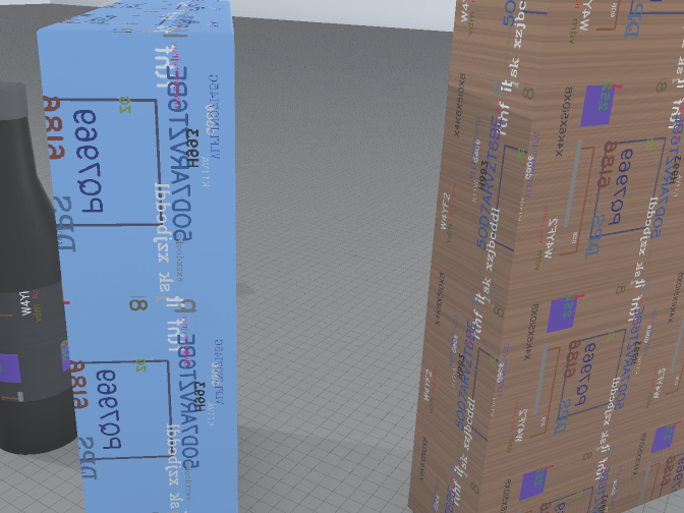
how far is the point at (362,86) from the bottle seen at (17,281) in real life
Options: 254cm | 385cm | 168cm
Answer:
168cm
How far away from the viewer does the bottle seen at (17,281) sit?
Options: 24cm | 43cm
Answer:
43cm
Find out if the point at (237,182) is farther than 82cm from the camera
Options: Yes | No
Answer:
Yes
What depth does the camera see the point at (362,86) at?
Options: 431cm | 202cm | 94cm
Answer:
202cm
